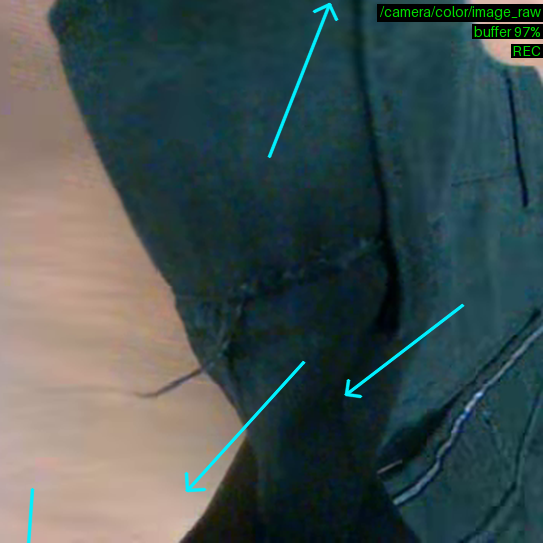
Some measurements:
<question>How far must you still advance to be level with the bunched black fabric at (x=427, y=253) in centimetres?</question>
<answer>roughly 14.1 centimeters</answer>
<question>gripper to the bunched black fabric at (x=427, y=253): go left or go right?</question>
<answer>right</answer>
